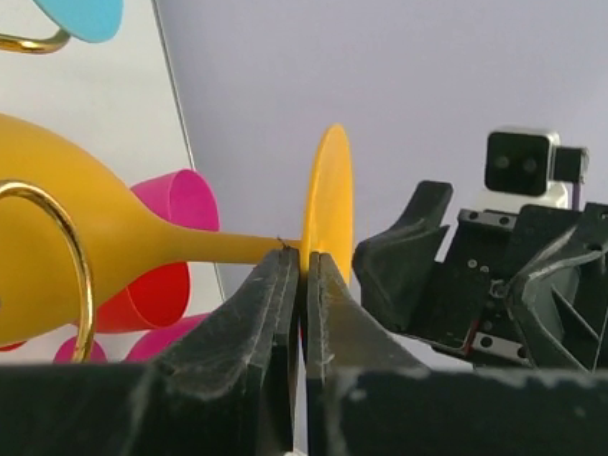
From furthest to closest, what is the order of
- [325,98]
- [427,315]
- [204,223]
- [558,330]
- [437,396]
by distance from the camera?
[325,98] > [204,223] > [427,315] > [558,330] > [437,396]

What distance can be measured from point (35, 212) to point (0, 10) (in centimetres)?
51.3

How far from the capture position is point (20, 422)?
33 millimetres

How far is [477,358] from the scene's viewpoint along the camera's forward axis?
0.988 ft

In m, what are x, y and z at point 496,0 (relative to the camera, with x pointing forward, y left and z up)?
(0.735, -0.261, 0.308)

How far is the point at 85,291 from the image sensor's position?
14.8cm

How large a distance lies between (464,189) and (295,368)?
2.403 feet

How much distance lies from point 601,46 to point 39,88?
686 millimetres

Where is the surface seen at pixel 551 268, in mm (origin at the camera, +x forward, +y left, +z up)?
(250, -112, -18)

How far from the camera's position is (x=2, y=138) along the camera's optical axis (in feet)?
0.50

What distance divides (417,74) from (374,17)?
102 mm

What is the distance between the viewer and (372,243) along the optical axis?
292mm

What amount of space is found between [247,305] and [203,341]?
0.02 metres

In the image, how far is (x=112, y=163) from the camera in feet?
2.21

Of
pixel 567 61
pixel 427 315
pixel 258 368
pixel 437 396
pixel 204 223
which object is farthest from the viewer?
pixel 567 61

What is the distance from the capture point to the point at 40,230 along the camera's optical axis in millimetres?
149

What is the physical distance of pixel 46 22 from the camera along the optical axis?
0.61m

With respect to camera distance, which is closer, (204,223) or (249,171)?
(204,223)

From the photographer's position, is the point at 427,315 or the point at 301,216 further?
the point at 301,216

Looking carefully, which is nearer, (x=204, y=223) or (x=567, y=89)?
(x=204, y=223)

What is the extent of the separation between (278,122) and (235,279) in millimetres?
260

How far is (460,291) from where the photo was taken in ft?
1.06

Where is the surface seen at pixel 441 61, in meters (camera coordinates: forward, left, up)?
(0.771, -0.194, 0.234)
